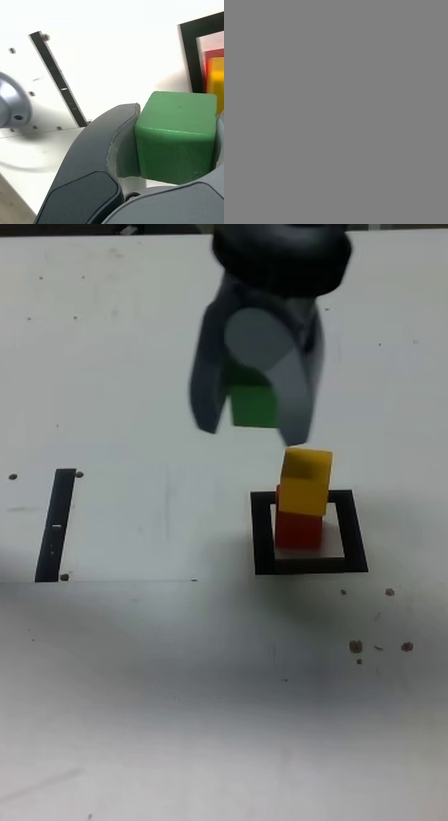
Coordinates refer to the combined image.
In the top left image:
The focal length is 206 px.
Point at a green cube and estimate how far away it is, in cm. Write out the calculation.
Position in the image: (176, 137)
Edge pixels: (135, 135), (215, 140)
Size in the image = sqrt((215 - 135)^2 + (140 - 135)^2) = 80 px
Physical size ≈ 3.7 cm
Depth = focal length * physical size / size in the image = 206 * 3.7 / 80 = 9.5 cm
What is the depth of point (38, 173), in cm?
44.5
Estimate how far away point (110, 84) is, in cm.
28.1
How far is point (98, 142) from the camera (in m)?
0.089
